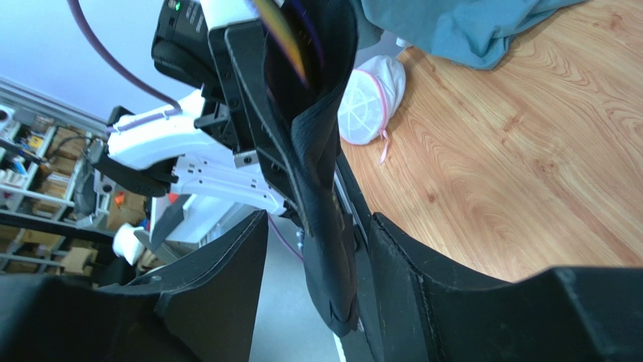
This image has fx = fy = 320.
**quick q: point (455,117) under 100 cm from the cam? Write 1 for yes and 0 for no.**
1

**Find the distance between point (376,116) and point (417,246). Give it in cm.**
I'd say 58.2 cm.

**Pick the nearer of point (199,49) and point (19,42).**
Point (199,49) is closer.

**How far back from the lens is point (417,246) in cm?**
About 9.8 cm.

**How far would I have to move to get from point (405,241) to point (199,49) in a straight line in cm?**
~22.7 cm

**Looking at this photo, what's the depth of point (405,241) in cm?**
That's 10.2 cm.

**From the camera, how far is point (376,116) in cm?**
That's 65.4 cm.

